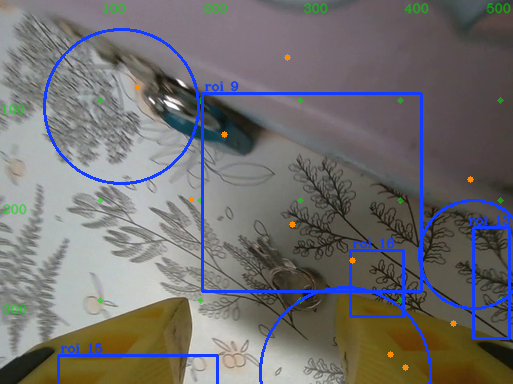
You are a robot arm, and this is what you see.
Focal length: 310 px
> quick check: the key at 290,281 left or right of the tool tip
right
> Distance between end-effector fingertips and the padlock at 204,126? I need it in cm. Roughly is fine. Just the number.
6
